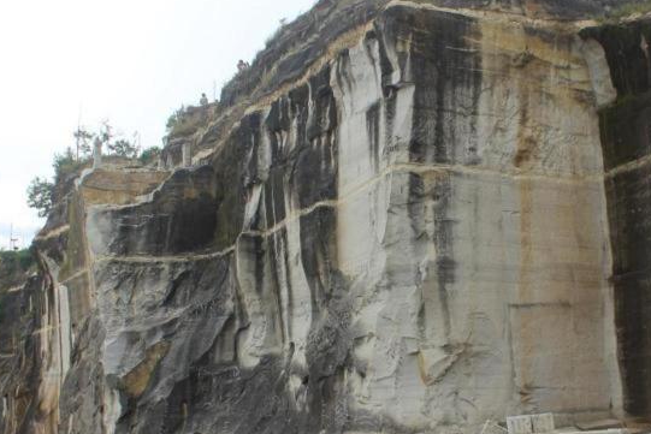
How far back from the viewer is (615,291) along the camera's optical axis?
1972 centimetres

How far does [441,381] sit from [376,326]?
1.72 metres

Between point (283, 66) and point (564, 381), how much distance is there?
13.5 meters

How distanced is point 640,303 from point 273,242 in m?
9.18

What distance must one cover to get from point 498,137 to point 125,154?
37676mm

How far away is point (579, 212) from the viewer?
2014 cm

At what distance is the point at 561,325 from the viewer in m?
19.5

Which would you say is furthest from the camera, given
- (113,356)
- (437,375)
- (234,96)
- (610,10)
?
(234,96)

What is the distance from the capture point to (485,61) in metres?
19.9

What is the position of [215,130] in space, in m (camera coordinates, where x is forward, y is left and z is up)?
(34.90, 3.54, 2.81)

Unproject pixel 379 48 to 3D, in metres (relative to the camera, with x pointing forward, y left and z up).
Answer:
(19.97, -1.02, 3.17)

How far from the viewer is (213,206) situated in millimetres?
28812

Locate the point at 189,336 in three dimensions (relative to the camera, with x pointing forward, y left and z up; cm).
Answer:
(2704, 341, -300)

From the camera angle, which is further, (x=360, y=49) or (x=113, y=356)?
(x=113, y=356)

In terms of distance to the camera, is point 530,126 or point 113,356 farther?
point 113,356

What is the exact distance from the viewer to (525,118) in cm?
2007

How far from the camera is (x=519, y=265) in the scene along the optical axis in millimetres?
19387

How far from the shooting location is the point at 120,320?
27824 mm

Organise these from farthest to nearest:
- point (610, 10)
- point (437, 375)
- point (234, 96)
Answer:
point (234, 96)
point (610, 10)
point (437, 375)

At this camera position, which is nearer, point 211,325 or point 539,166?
point 539,166

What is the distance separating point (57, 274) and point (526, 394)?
23.5 meters

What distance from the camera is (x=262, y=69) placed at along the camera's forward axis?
33.9m

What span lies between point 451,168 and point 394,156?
3.55 feet
